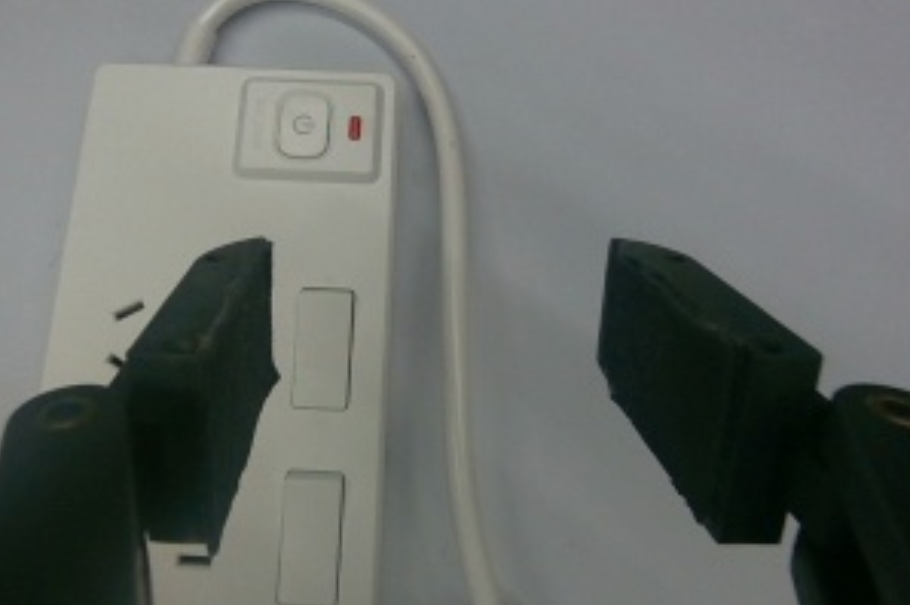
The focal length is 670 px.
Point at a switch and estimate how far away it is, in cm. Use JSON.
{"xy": [313, 487], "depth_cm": 15.4}
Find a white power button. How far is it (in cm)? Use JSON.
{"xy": [303, 105], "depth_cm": 18.1}
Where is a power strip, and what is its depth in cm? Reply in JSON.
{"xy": [233, 154], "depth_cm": 17.7}
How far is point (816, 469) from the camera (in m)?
0.07
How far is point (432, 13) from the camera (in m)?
0.22
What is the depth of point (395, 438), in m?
0.18
